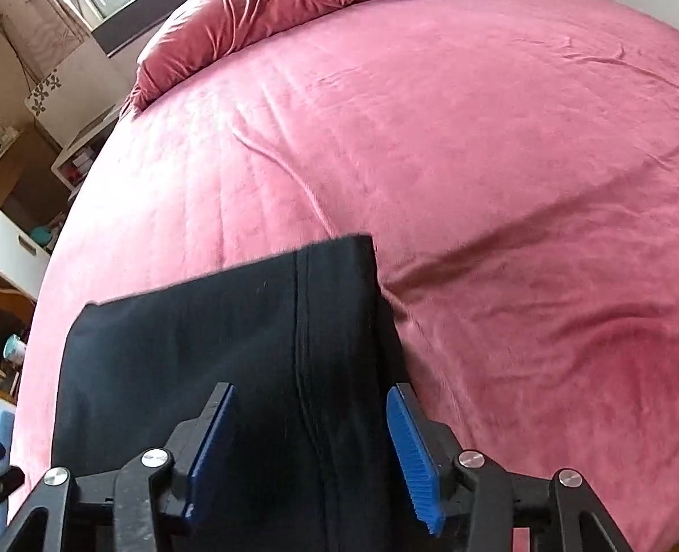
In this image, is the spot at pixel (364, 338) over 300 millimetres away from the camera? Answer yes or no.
no
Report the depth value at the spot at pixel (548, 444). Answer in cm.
15.5 centimetres
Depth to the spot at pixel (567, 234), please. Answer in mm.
222 millimetres
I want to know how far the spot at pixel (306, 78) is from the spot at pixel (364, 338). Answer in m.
0.512 metres
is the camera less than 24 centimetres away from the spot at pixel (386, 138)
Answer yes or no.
no
